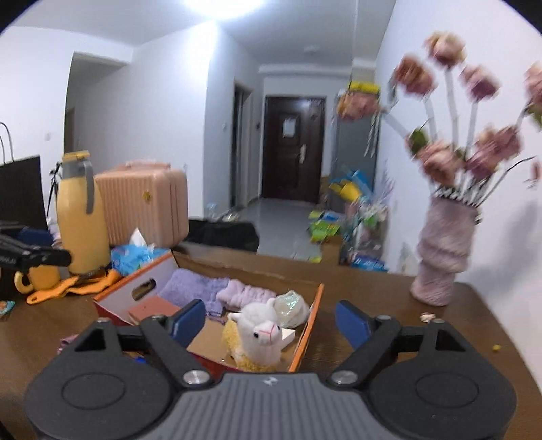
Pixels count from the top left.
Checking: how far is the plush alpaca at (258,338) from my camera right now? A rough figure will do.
26 cm.
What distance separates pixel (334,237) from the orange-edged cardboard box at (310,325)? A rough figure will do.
211 cm.
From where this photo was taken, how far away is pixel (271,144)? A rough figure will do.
454 cm.
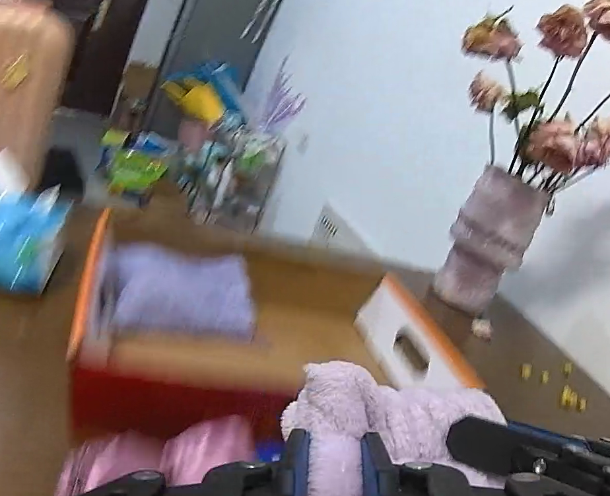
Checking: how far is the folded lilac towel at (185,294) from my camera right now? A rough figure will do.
44 cm.
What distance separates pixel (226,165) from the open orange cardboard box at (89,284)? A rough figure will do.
191 cm.
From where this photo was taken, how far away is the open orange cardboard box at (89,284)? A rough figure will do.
33 cm.
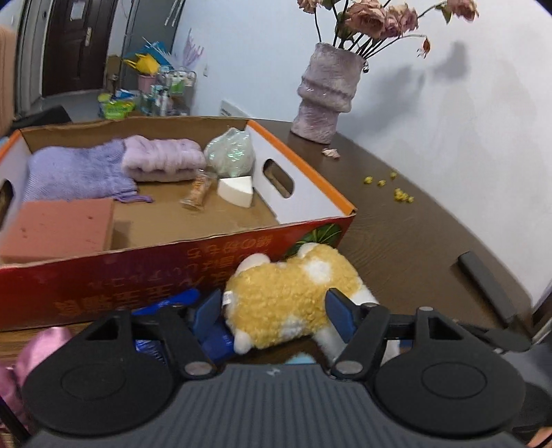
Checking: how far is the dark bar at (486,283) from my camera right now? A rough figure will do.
31 cm.
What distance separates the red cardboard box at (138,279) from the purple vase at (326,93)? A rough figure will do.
53 cm.
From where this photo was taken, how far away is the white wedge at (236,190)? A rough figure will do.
28 cm.
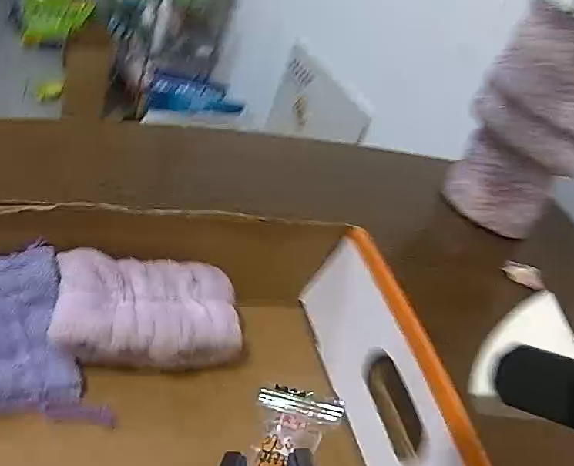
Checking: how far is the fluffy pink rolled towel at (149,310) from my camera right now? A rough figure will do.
28 cm.
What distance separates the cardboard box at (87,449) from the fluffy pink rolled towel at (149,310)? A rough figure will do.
8 cm.
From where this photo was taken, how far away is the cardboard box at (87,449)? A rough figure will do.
25 cm.
